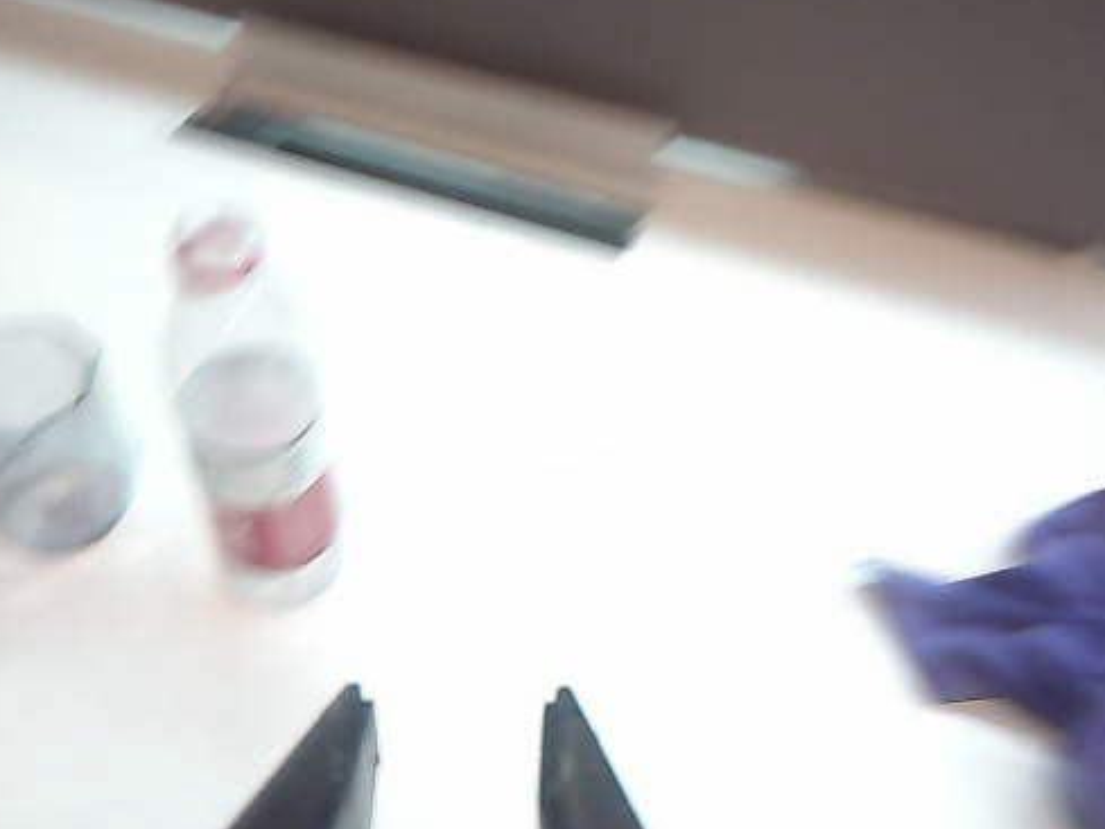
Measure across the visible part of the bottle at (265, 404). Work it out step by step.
Real size ≈ 5.5 cm
Opposite edges: (184, 425), (318, 392)
Size in pixels = √((318 - 184)² + (425 - 392)²) = 138 px
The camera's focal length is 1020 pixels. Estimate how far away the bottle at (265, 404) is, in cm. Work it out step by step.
Distance = focal length × real size / size in pixels = 1020 × 5.5 / 138 = 40.7 cm
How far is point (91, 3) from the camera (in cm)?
96.5
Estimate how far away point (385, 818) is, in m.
0.45
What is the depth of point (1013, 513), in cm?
60.2
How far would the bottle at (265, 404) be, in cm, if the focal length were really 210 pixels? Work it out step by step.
Distance = focal length × real size / size in pixels = 210 × 5.5 / 138 = 8.4 cm
